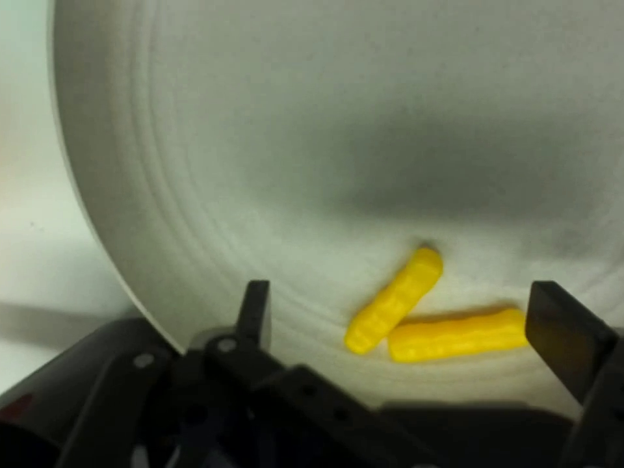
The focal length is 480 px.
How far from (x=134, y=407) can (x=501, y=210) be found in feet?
0.439

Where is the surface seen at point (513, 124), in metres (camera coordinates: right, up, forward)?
(0.066, 0.036, 0.158)

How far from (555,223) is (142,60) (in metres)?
0.160

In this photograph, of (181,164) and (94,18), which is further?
(181,164)

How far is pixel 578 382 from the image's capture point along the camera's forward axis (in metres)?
0.131

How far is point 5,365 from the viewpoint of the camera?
0.277m

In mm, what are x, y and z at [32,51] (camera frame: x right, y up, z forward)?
(-119, 78, 201)

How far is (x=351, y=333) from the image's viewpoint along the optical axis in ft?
0.634

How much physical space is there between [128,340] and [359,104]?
13.3 cm

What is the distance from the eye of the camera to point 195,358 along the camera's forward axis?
116 mm

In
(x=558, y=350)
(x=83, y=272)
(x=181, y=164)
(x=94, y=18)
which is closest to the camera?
(x=558, y=350)

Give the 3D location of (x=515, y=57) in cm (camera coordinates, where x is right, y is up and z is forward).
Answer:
(6.4, 5.5, 15.1)

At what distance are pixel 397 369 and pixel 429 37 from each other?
0.413 ft

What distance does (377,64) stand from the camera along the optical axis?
163 mm

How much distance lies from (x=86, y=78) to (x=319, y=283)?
0.117 metres

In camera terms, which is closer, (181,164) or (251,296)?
(251,296)

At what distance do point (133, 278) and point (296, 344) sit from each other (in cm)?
7.3

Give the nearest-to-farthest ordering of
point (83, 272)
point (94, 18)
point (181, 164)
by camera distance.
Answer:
point (94, 18) < point (181, 164) < point (83, 272)

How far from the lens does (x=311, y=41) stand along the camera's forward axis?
166mm

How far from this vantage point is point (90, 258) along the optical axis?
233mm

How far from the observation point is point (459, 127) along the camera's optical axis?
0.535 ft

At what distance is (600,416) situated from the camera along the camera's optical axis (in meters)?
0.085

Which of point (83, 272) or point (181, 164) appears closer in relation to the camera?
point (181, 164)
